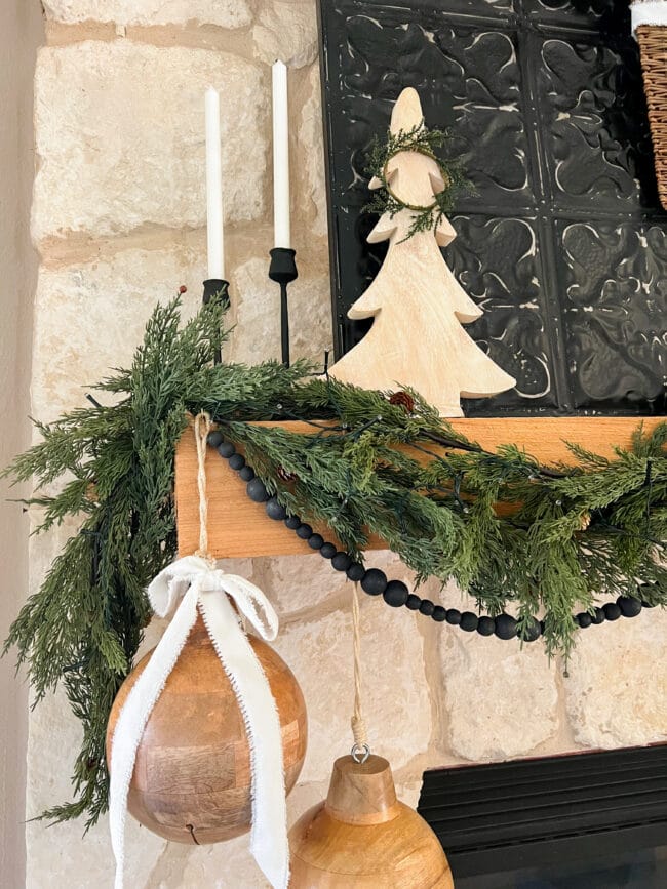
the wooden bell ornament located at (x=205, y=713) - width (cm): 20.3
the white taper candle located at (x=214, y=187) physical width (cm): 1.9
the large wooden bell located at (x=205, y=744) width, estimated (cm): 23.1
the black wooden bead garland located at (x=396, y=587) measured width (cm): 2.9
